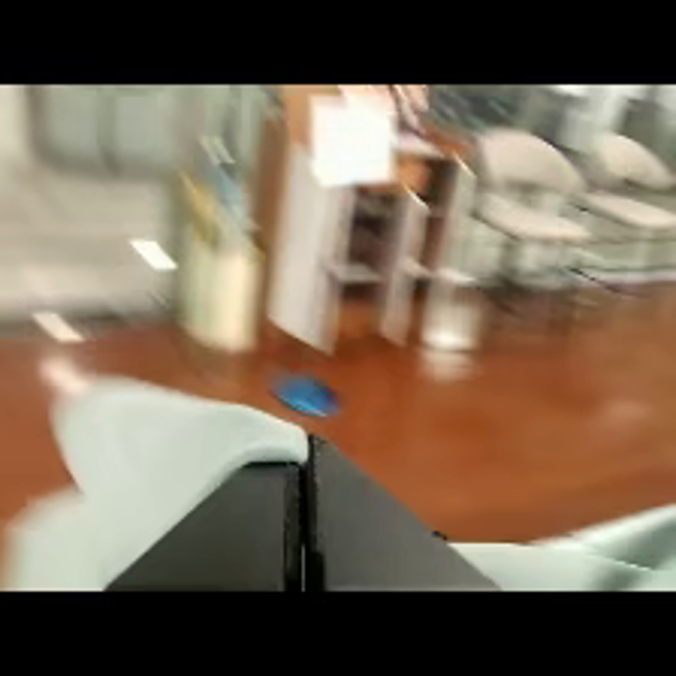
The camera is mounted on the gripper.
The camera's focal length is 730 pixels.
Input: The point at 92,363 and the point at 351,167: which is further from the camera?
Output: the point at 92,363
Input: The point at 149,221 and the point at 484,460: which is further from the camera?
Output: the point at 149,221
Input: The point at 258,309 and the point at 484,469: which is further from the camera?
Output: the point at 258,309
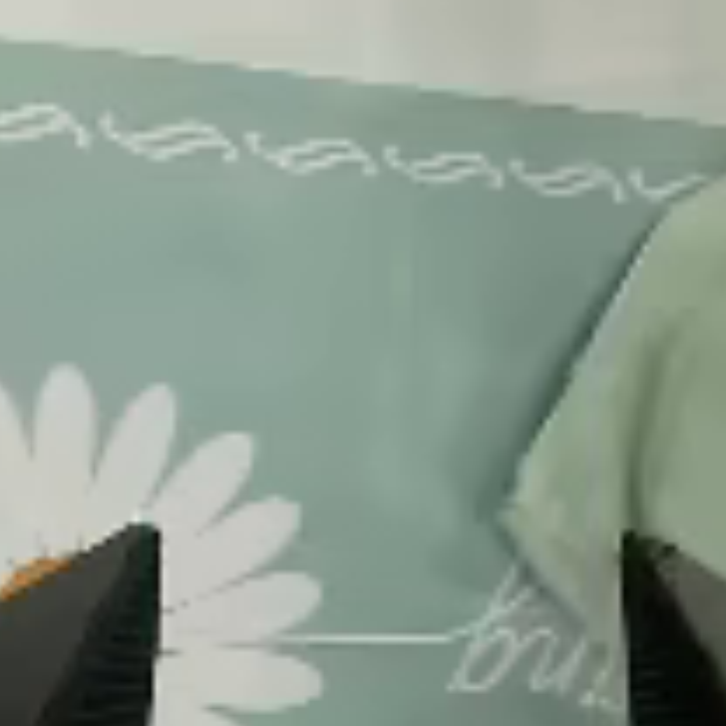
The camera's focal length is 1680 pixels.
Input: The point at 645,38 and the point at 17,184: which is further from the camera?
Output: the point at 645,38
